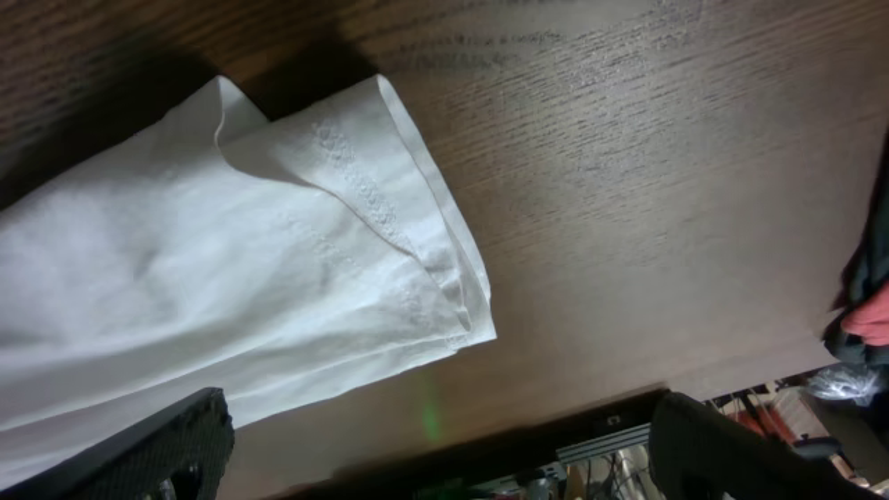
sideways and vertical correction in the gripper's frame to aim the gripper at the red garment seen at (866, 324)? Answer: 26.5 centimeters right, then 8.8 centimeters down
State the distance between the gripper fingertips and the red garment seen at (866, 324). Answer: Around 32.4 centimeters
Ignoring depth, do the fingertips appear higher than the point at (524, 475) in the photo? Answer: Yes
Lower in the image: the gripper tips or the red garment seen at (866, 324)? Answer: The gripper tips
